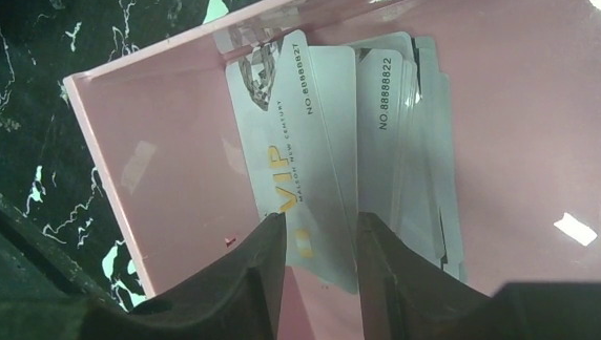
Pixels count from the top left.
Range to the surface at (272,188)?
181 mm

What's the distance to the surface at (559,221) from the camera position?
154 mm

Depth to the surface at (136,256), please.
140 mm

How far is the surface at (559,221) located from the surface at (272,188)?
106 mm

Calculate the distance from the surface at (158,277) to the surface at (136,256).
10 mm

